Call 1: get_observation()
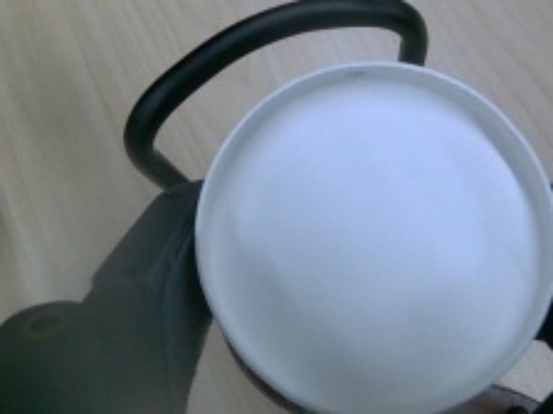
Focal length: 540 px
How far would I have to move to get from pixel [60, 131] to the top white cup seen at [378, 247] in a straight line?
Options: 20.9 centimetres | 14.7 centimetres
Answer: 20.9 centimetres
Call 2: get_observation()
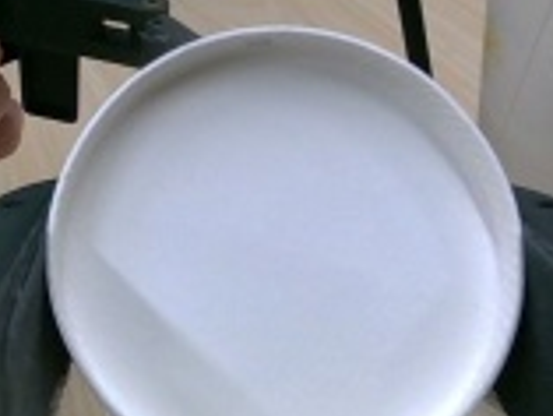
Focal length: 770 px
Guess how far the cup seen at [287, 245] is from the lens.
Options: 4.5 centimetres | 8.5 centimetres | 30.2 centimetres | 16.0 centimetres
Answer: 8.5 centimetres
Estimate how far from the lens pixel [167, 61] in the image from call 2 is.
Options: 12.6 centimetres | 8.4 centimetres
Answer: 8.4 centimetres
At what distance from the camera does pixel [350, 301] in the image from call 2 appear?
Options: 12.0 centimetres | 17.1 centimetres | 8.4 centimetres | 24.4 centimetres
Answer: 8.4 centimetres
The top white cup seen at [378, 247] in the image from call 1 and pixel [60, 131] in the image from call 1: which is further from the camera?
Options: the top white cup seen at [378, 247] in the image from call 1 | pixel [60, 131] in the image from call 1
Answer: pixel [60, 131] in the image from call 1
